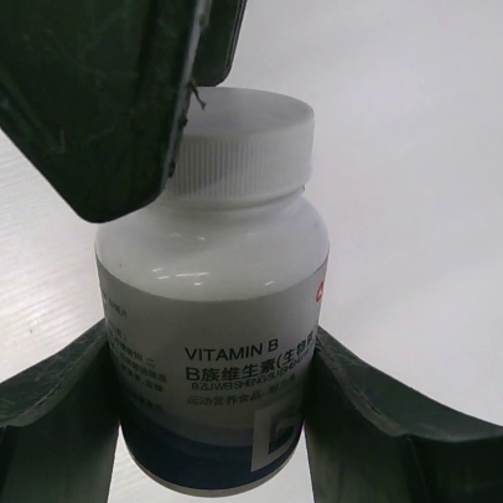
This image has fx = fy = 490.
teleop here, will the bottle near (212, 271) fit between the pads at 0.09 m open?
yes

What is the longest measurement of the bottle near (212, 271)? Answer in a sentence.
It's 0.088 m long.

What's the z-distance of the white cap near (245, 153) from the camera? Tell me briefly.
0.077 m, roughly.

